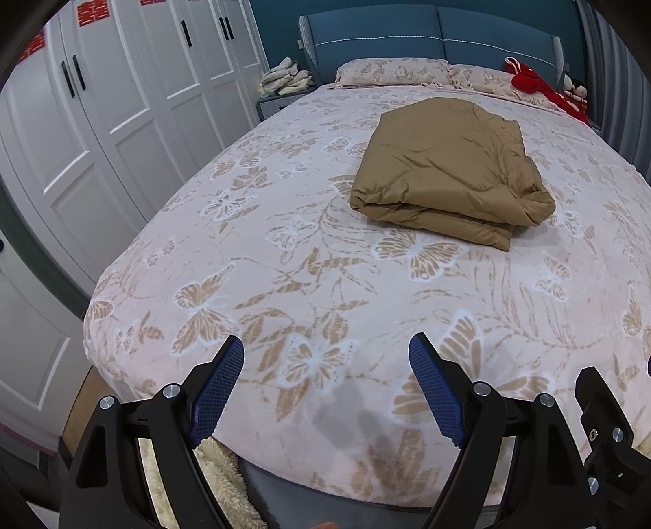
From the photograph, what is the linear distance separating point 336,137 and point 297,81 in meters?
1.36

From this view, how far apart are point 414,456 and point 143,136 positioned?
1422mm

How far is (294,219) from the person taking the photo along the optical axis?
14.70 inches

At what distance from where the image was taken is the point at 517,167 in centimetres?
24.8

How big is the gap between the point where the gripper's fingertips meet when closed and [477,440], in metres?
0.09

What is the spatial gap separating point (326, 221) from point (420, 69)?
131.9 cm

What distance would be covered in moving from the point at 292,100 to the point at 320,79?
0.857ft

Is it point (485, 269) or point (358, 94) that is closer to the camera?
point (485, 269)

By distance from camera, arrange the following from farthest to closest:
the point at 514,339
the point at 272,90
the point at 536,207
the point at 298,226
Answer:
the point at 272,90, the point at 298,226, the point at 536,207, the point at 514,339

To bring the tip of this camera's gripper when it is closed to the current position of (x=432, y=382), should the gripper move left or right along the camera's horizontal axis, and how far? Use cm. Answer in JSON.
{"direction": "right", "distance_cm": 4.1}

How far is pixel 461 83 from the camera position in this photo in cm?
91.9

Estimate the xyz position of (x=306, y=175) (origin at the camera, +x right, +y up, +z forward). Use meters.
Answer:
(-0.039, 0.190, 0.464)

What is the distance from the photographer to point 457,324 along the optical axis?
21.7 cm

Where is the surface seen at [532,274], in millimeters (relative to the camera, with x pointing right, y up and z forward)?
(247, -1, 230)

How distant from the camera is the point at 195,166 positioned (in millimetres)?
1208

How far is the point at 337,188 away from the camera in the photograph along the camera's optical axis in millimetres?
414

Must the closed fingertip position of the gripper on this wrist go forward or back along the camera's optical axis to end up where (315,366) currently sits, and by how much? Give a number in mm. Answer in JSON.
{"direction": "forward", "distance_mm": 88}

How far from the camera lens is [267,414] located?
19.5 centimetres

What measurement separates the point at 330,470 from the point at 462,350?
156 millimetres

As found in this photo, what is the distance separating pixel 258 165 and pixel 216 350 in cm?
45.8

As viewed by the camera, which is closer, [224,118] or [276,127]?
[276,127]

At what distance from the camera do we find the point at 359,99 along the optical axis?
0.90 metres

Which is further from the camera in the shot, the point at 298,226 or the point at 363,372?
the point at 298,226

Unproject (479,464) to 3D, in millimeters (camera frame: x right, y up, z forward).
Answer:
(38, -48, 41)

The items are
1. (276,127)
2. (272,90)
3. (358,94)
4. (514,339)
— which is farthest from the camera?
(272,90)

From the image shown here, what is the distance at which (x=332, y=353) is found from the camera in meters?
0.22

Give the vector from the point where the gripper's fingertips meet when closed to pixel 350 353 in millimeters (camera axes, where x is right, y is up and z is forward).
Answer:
(21, -37, 90)
